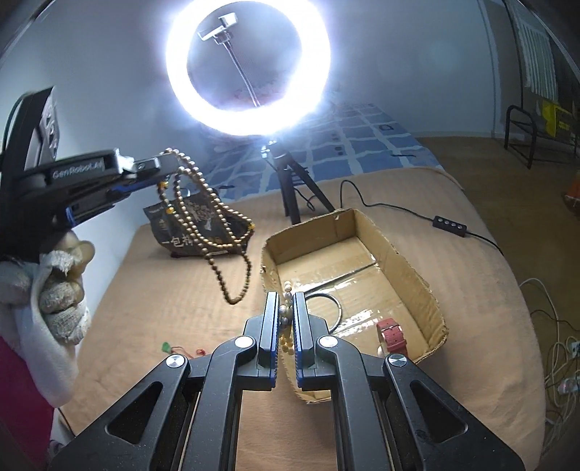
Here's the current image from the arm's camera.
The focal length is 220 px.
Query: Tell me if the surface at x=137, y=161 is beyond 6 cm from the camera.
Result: Yes.
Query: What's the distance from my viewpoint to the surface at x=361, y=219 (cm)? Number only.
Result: 34
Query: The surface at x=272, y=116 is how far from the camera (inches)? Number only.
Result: 11
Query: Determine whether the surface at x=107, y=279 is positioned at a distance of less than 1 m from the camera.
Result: Yes.
